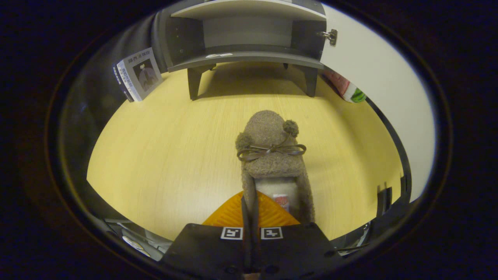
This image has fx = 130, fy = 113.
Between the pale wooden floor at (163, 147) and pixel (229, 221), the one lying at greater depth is the pale wooden floor at (163, 147).
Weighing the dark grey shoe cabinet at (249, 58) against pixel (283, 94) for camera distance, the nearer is the dark grey shoe cabinet at (249, 58).
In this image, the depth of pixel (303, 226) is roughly 6.4 centimeters.
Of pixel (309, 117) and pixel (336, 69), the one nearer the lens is pixel (336, 69).
